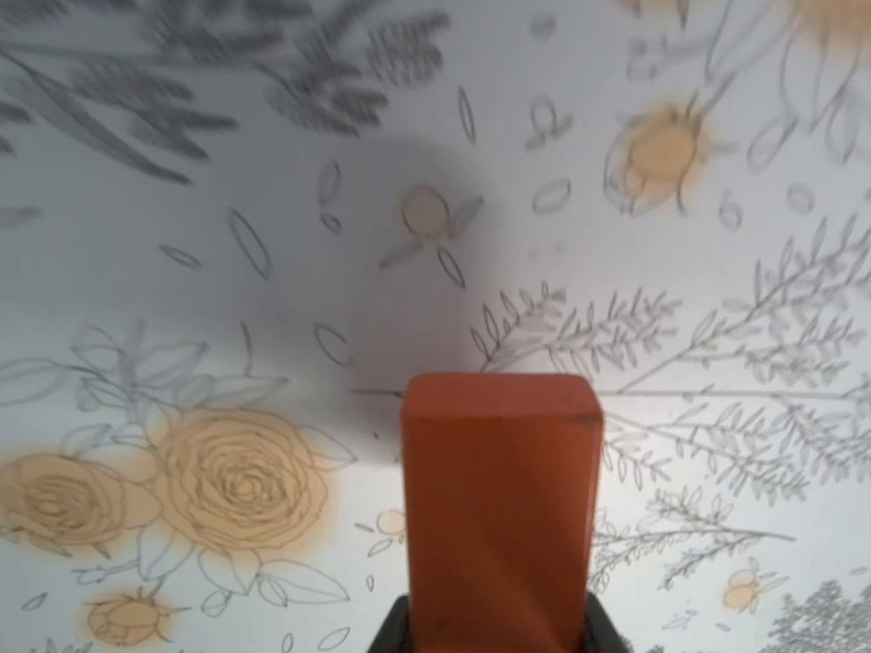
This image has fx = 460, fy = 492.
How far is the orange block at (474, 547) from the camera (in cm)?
7.6
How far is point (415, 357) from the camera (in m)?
0.105
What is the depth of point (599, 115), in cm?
8.9
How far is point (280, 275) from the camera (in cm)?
9.4
